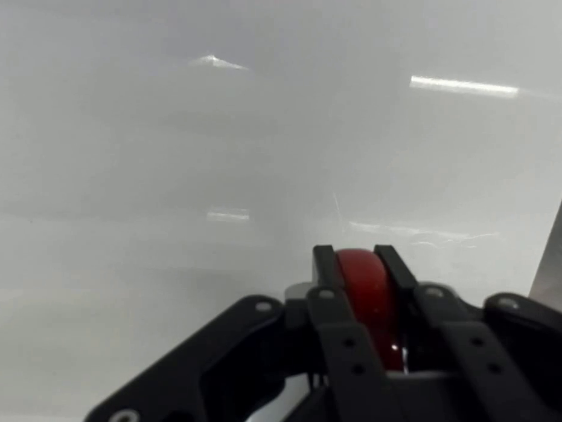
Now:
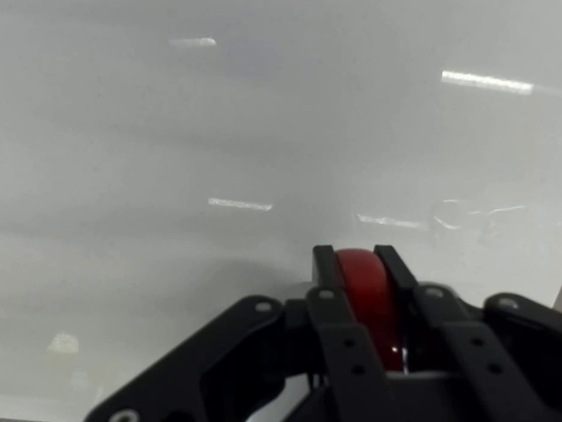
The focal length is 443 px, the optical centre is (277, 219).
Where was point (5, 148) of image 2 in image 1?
[46, 204]
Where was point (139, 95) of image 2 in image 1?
[159, 156]
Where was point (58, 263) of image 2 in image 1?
[91, 299]
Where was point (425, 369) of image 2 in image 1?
on the gripper
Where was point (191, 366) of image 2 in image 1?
on the gripper
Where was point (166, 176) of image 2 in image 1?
[184, 221]
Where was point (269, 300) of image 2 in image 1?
on the gripper
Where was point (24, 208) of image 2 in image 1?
[62, 253]
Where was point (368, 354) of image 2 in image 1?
on the gripper
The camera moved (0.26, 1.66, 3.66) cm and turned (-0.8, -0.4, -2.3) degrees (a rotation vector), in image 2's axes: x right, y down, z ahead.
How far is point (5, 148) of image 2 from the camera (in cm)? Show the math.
In image 1: (46, 204)
Lens distortion: small
Without the rotation = (46, 204) rotated by (0.8, 0.4, 2.3) degrees = (51, 189)
Shift in x = 51 - 5 = 46 px
Pixels from centre = 51 - 277 = -226 px
Depth = (focal length * move right - pixels from centre * move ahead) / shift = (443 * 0.26 - (-226) * 3.66) / 46 = (115.18 - (-827.16)) / 46 = 942.34 / 46 = 20.5 cm
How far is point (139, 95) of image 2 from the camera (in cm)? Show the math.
In image 1: (159, 156)
Lens distortion: small
Without the rotation = (159, 156) rotated by (0.8, 0.4, 2.3) degrees = (165, 145)
Shift in y = 145 - 95 = 50 px
Pixels from centre = 145 - 219 = -74 px
Depth = (focal length * move down - pixels from centre * move ahead) / shift = (443 * 1.66 - (-74) * 3.66) / 50 = (735.38 - (-270.84)) / 50 = 1006.22 / 50 = 20.1 cm
